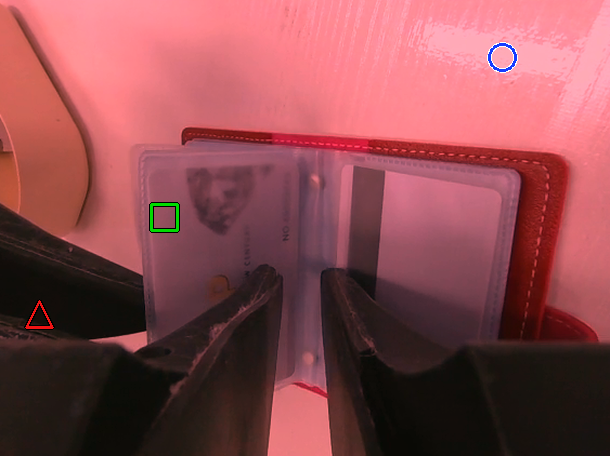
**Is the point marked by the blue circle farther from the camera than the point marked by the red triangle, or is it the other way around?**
point marked by the red triangle

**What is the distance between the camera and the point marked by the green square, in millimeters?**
120

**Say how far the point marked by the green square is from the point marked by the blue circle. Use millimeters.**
102

